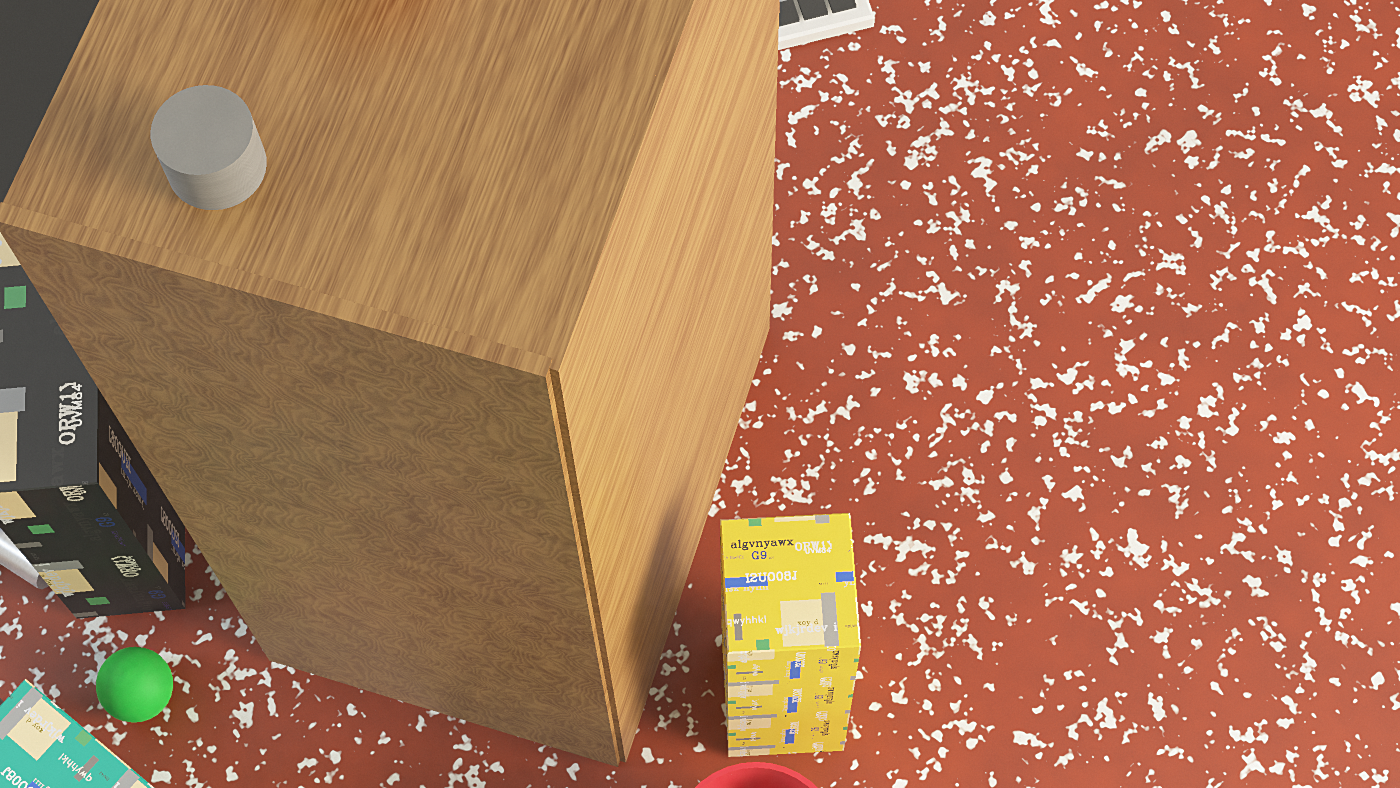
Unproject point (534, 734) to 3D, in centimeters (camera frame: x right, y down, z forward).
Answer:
(-9.3, 19.2, 134.4)

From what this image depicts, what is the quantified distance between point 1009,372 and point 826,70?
0.237m

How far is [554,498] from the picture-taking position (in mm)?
957

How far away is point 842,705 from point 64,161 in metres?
0.558

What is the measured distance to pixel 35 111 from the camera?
233.6cm

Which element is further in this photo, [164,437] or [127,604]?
[127,604]

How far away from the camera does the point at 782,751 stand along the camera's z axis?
134.9 centimetres

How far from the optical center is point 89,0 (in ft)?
7.825

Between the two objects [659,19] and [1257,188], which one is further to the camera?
[1257,188]

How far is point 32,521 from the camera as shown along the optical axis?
4.077 ft

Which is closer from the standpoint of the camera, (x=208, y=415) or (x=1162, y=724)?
(x=208, y=415)

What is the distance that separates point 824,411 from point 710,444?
0.422 feet

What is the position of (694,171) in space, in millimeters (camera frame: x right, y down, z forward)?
(-2, -95, 1012)

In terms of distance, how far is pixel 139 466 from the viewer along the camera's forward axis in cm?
130.3

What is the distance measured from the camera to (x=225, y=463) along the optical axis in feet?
3.452

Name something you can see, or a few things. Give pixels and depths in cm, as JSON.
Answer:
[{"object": "box", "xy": [788, 632], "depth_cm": 117.1}, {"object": "ball", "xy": [134, 684], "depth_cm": 133.3}]

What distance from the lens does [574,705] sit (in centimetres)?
125.5

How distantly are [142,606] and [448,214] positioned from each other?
0.597 m
